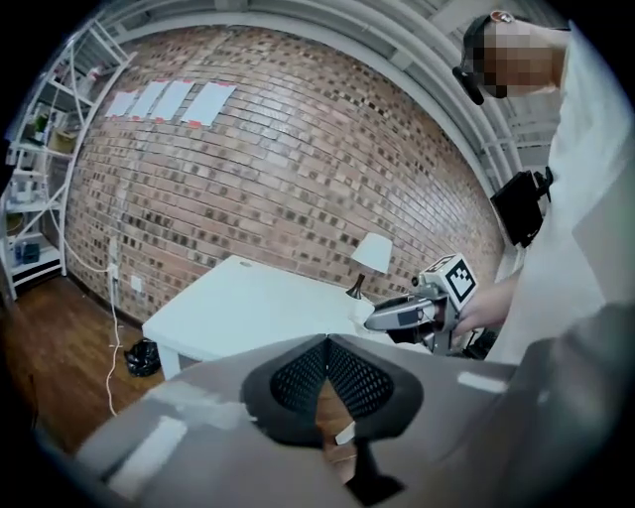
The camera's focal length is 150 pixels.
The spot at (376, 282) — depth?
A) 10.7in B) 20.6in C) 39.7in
C
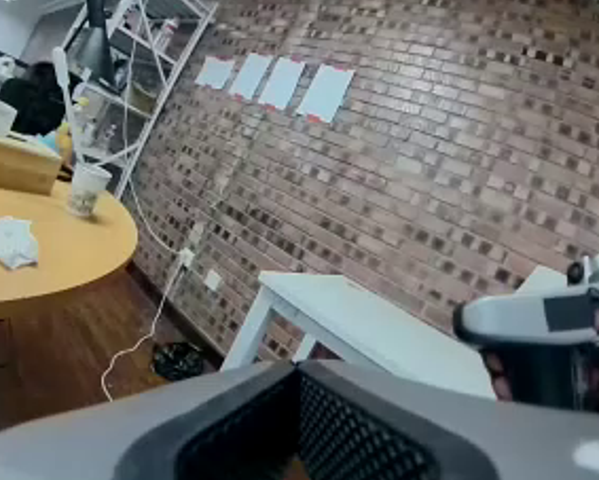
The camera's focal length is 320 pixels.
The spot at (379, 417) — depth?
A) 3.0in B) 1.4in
A
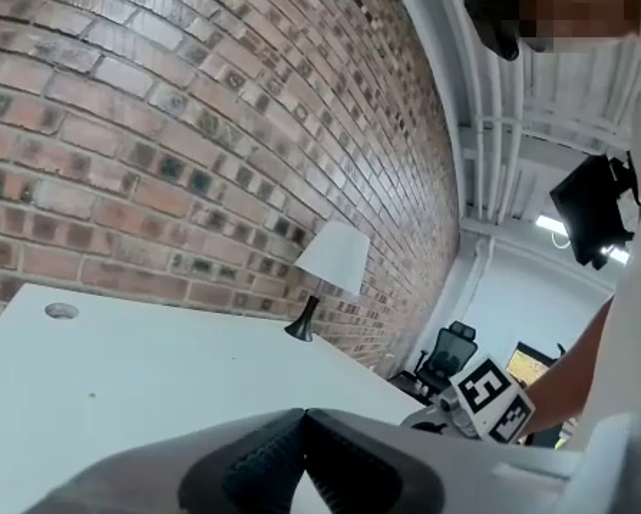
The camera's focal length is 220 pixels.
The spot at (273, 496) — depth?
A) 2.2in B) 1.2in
A
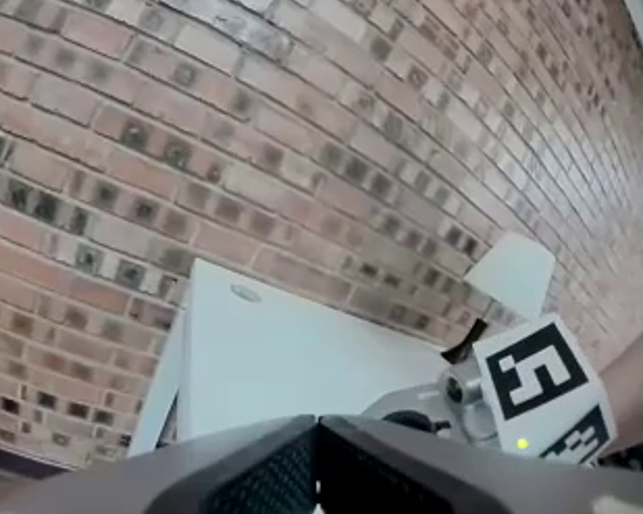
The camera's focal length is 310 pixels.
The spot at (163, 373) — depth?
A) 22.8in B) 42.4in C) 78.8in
A
